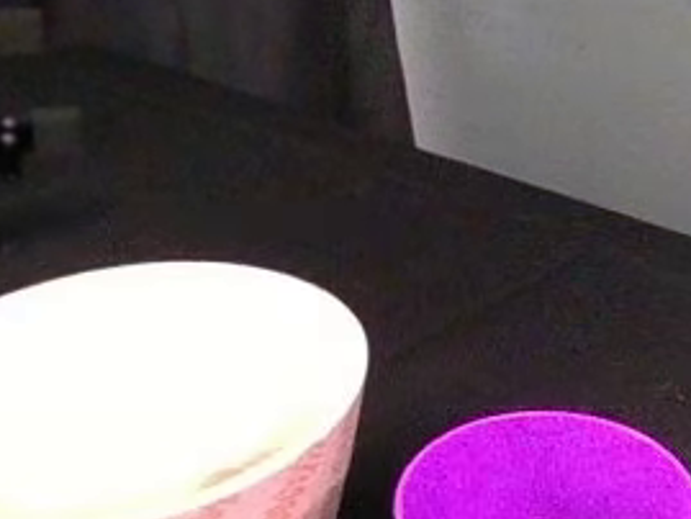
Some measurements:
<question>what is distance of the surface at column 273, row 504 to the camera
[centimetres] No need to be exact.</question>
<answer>About 24 centimetres from the camera.</answer>
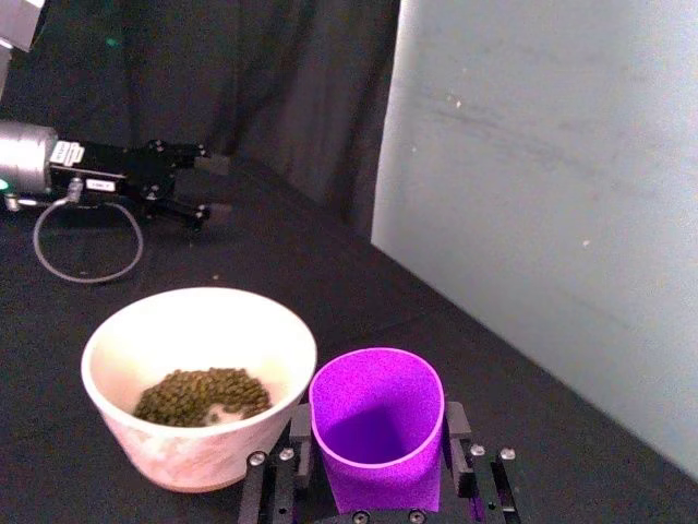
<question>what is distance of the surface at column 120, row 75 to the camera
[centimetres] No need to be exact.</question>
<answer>About 73 centimetres from the camera.</answer>
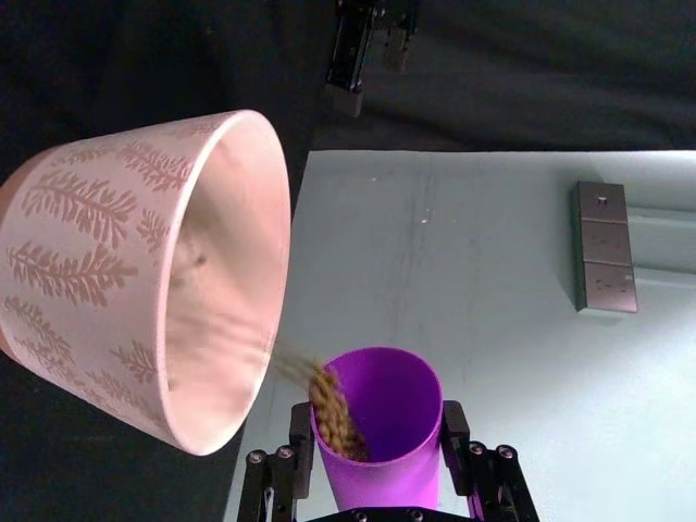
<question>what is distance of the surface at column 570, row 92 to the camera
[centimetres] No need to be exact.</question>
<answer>About 80 centimetres from the camera.</answer>
